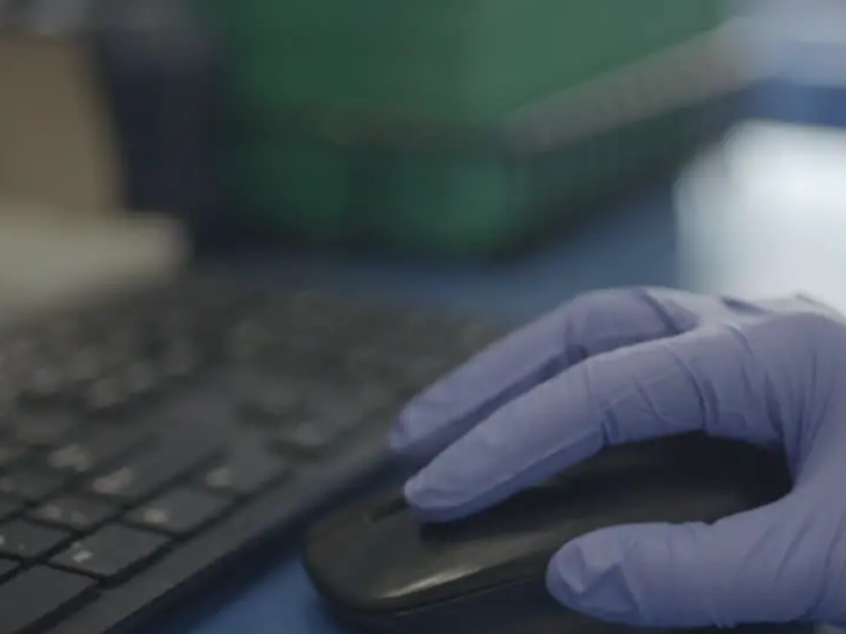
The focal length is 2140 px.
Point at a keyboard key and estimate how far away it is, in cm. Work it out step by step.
Position in the image: (151, 470)
Endpoints: (93, 493), (218, 443)
Apparent span = √((218 - 93)² + (493 - 443)²) = 135 px
Real span ≈ 3.4 cm
Distance from the camera = focal length · real span / apparent span = 2140 · 3.4 / 135 = 53.9 cm
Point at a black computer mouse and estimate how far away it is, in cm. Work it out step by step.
Position in the image: (519, 546)
Endpoints: (332, 604), (783, 465)
Apparent span = √((783 - 332)² + (604 - 465)²) = 472 px
Real span ≈ 11.0 cm
Distance from the camera = focal length · real span / apparent span = 2140 · 11.0 / 472 = 49.9 cm
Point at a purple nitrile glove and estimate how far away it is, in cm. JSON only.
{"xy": [779, 385], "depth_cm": 51.3}
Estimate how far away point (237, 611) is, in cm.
51.0
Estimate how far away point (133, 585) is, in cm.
48.9
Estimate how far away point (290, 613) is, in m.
0.51
